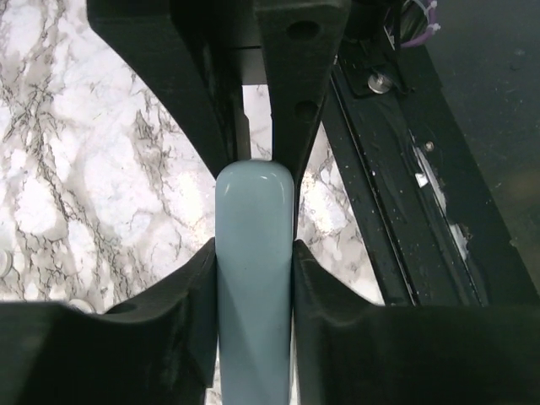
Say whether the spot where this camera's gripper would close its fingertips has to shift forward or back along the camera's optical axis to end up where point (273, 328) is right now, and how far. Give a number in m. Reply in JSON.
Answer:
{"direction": "back", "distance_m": 0.030}

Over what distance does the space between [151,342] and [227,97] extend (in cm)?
9.0

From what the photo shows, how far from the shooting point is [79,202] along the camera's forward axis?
1.172 ft

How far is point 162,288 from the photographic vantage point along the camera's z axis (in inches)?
3.55

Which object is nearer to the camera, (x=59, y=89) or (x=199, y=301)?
(x=199, y=301)

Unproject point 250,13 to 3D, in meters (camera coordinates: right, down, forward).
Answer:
(-0.006, -0.056, 0.095)

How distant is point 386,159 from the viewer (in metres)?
0.382

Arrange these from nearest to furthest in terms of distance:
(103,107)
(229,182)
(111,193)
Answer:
(229,182)
(111,193)
(103,107)

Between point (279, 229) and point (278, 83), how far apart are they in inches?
1.88

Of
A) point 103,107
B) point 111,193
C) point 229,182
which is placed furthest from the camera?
point 103,107

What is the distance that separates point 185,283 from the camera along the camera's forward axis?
0.306ft

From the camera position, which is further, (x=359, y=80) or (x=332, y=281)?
(x=359, y=80)

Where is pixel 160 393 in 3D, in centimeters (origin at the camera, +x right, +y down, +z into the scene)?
(-2.4, 3.9, 6.9)

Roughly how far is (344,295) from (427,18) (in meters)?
0.479

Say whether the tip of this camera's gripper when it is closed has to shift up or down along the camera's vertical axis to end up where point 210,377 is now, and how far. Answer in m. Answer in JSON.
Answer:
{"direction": "down", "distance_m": 0.040}

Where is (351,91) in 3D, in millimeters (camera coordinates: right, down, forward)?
(97, -141, 405)

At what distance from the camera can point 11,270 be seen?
1.102ft

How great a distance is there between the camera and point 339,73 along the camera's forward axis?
0.412 meters

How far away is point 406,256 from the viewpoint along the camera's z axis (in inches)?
13.91

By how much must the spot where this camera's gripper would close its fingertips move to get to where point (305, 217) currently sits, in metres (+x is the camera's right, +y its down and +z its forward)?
(0.042, -0.007, 0.212)

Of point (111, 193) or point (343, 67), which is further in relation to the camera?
point (343, 67)

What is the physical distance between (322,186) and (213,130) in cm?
26.5

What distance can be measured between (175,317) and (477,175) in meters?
0.404

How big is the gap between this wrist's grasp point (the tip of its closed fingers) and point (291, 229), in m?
0.034

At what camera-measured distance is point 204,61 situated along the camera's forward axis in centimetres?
9.7

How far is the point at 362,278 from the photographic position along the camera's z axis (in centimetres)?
34.5

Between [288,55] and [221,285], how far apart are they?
8.0cm
